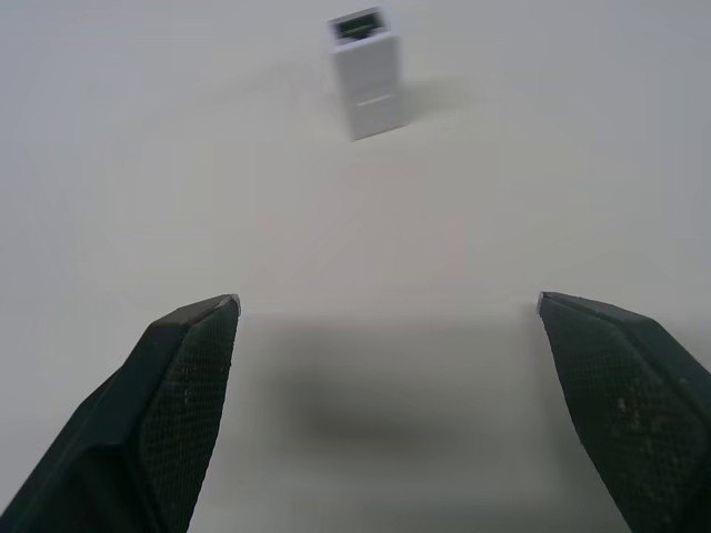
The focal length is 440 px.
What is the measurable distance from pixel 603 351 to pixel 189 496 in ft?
0.242

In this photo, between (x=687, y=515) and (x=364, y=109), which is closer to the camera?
(x=687, y=515)

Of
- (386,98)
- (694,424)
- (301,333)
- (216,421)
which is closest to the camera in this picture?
(694,424)

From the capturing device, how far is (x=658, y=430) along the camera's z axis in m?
0.063

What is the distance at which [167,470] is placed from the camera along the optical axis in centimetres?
6.4

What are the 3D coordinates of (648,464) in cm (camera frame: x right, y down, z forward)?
(4.4, 2.9, 6.4)

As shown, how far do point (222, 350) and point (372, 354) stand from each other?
34 millimetres

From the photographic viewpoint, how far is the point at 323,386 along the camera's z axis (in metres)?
0.098

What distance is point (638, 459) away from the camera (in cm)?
6.6

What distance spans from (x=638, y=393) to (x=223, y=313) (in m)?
0.075

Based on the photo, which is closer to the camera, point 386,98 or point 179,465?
point 179,465

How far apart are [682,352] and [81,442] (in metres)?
0.086

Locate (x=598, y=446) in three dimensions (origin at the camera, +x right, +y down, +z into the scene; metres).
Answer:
(0.043, 0.032, 0.076)

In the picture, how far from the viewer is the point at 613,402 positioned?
7.2 centimetres

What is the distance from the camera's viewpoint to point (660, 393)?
0.204 feet

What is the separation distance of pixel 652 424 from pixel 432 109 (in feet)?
0.367

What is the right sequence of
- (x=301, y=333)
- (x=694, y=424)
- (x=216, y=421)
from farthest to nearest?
(x=301, y=333), (x=216, y=421), (x=694, y=424)

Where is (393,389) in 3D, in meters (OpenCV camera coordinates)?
(0.009, 0.027, 0.098)

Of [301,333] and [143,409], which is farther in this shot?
[301,333]

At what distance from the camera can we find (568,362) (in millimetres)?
87

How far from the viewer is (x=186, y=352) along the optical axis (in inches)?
2.76

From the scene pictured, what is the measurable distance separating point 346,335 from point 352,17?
0.295 ft

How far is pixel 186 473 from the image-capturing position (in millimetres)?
70
